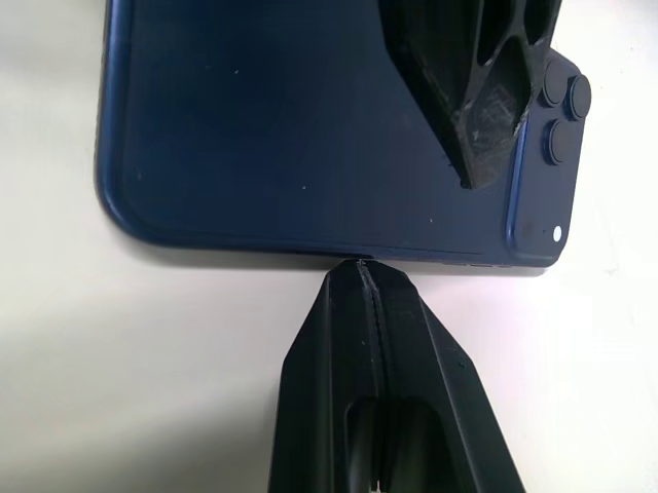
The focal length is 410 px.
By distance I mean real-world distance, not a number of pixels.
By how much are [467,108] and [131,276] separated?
0.072m

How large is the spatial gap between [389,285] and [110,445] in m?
0.065

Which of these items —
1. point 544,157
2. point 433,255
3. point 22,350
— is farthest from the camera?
point 544,157

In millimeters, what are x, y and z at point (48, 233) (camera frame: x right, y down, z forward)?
(-52, -2, 76)

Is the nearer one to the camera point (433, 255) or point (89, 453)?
point (89, 453)

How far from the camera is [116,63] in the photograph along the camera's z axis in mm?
76

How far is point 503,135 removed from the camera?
3.04 inches

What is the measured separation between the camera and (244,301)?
3.61 inches

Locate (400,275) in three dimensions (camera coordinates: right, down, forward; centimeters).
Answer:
(1.5, 0.6, 8.1)

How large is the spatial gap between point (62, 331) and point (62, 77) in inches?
1.95

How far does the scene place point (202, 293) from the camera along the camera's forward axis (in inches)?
3.49

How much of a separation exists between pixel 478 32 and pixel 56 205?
0.081 metres

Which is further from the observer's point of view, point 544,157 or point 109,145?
point 544,157

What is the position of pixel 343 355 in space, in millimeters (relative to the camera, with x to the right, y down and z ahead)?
(3, 16, 60)

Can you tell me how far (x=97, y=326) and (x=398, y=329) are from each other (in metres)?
0.059

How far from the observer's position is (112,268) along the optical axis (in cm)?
8.1

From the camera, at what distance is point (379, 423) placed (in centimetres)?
5.8

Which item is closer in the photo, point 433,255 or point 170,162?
point 170,162

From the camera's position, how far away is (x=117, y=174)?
7.9cm

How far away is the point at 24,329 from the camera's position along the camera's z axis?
0.075 metres

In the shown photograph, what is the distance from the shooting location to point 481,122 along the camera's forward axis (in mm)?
73

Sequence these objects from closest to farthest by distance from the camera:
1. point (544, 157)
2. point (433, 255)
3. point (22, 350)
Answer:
1. point (22, 350)
2. point (433, 255)
3. point (544, 157)

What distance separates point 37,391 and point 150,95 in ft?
0.200
